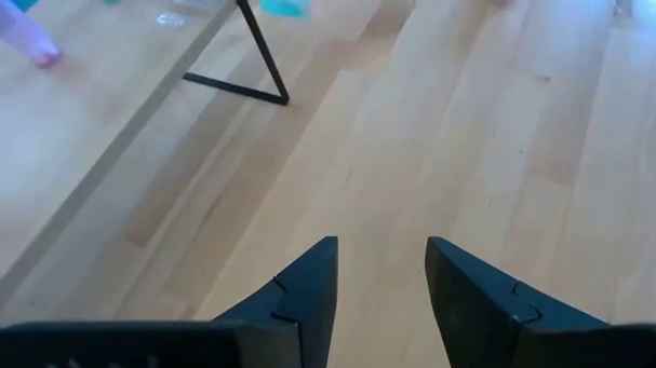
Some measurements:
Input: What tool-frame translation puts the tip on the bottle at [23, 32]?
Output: left by 26.1cm, up by 8.4cm, forward by 19.7cm
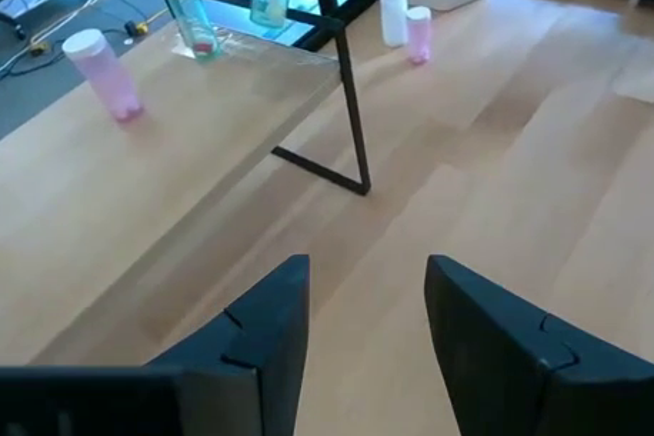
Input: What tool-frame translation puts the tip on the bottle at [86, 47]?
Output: left by 16.7cm, up by 4.8cm, forward by 22.1cm
